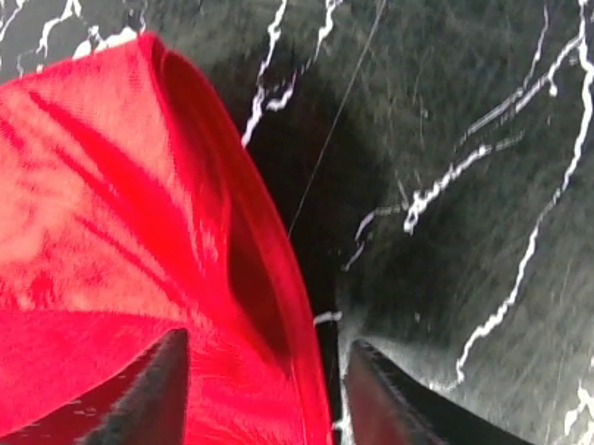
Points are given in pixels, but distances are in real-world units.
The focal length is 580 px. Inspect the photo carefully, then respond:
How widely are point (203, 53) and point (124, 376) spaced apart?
89 mm

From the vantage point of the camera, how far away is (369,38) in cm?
14.3

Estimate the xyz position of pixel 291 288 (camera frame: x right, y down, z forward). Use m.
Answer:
(-0.001, 0.017, 0.150)

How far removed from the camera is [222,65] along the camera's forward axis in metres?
0.15

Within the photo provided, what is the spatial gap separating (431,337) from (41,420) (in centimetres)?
10.1

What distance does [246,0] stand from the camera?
14.9 centimetres

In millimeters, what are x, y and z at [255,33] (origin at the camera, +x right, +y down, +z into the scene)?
(-11, -48, 150)

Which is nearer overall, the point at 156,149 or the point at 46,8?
the point at 156,149

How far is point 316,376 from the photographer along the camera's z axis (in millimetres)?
158

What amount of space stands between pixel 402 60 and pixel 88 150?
7.8 cm

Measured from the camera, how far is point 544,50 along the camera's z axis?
13.3 centimetres

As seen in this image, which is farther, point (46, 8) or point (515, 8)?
point (46, 8)

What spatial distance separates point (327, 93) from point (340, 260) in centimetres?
4.4

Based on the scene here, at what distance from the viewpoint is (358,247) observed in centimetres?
15.4

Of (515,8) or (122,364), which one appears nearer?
(515,8)

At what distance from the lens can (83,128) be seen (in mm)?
135

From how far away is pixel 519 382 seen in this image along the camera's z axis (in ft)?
0.49

